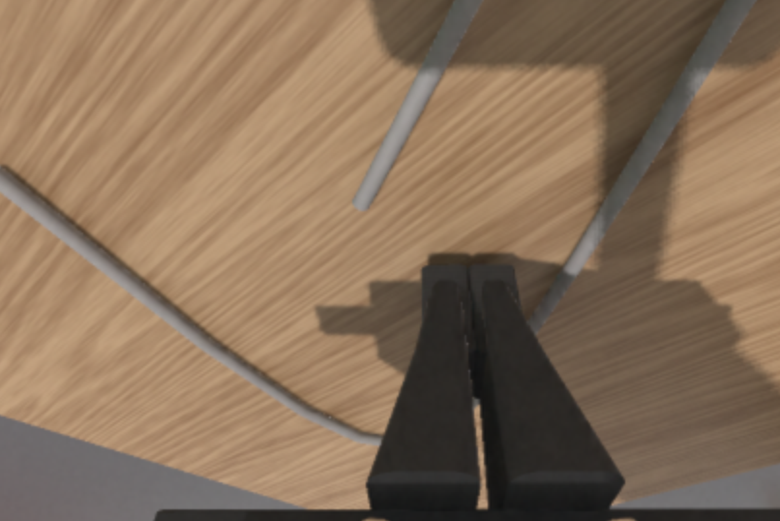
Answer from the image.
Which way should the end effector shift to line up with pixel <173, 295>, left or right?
Left
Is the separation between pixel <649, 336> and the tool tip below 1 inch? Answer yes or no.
No
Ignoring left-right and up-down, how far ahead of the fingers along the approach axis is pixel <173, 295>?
0.6 centimeters
